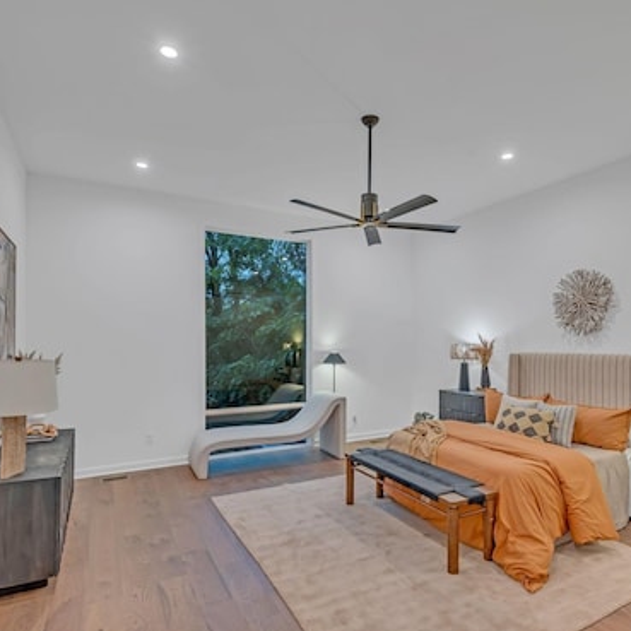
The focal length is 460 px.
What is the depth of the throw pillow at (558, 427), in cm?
403.1
